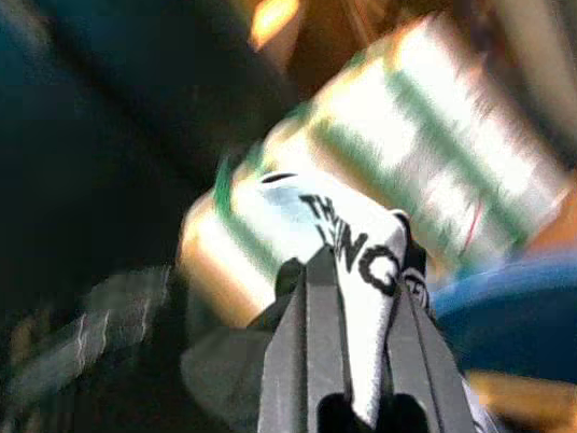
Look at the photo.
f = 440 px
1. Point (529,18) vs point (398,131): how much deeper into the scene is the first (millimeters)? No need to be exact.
631 mm
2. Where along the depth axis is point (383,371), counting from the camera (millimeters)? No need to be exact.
73 mm
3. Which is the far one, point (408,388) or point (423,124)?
point (423,124)
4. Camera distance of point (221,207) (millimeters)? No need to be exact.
305 mm
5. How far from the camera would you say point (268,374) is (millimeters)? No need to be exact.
73 mm
